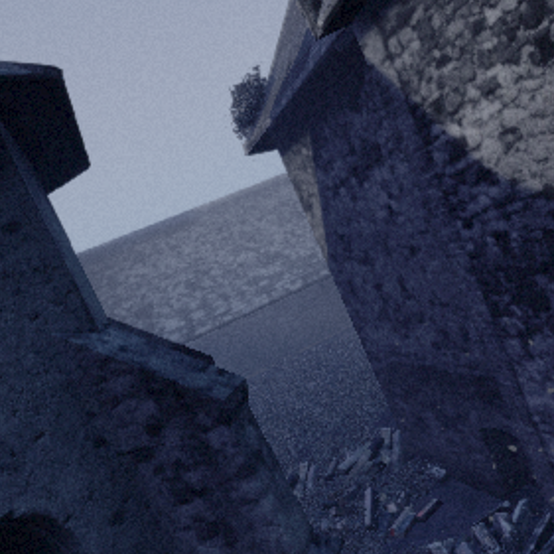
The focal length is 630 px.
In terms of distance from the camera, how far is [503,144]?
4.92m

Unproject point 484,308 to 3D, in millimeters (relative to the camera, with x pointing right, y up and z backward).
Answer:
(2140, -332, -6238)

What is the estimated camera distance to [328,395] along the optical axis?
19028 mm

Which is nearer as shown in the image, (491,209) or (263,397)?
(491,209)

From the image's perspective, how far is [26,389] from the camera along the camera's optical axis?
5451 mm

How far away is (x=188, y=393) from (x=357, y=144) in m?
4.85

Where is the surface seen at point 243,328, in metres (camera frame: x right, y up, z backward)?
(-1.47, -2.61, -31.41)

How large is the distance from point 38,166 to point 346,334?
20892mm

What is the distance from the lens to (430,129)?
5.85 meters

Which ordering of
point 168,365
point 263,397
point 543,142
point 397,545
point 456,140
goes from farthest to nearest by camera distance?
point 263,397 → point 397,545 → point 168,365 → point 456,140 → point 543,142

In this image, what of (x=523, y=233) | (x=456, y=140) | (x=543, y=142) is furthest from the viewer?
(x=456, y=140)

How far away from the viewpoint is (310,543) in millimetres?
6038

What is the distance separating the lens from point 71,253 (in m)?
8.02

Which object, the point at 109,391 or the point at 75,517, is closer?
the point at 75,517

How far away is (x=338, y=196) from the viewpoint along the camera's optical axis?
1051 centimetres

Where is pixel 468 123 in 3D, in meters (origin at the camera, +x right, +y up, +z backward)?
(1.64, 1.29, -5.25)

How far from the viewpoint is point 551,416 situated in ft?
19.2

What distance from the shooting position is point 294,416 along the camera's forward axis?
18486 millimetres

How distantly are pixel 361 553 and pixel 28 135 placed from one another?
7.32 meters

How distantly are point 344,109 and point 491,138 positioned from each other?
4.18 meters

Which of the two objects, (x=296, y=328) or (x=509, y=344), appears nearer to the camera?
(x=509, y=344)

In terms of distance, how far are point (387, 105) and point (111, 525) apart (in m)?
4.74

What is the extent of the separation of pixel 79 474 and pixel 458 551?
5143mm
